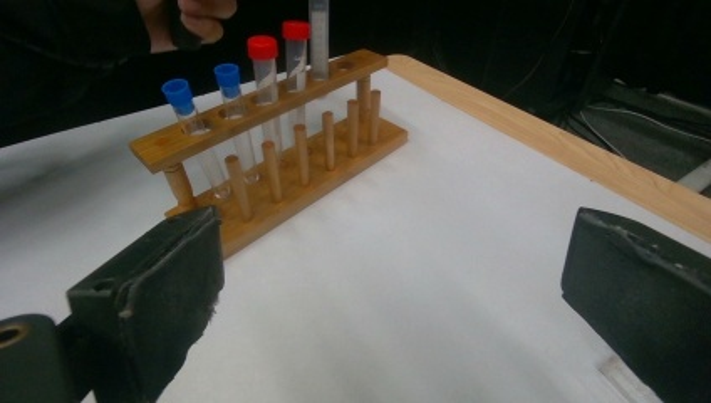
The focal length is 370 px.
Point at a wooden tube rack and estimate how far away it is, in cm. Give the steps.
Pixel: (329, 155)
Edges: (176, 199), (380, 117)
Span in pixels = √((380 − 176)² + (199 − 117)²) = 220 px
Real span ≈ 19.3 cm
Depth = focal length × real span / span in pixels = 370 × 19.3 / 220 = 32.5 cm
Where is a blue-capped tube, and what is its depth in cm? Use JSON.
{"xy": [176, 88], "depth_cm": 23.5}
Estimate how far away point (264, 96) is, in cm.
29.0
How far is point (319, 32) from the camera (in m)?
0.299
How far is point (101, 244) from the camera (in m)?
0.296
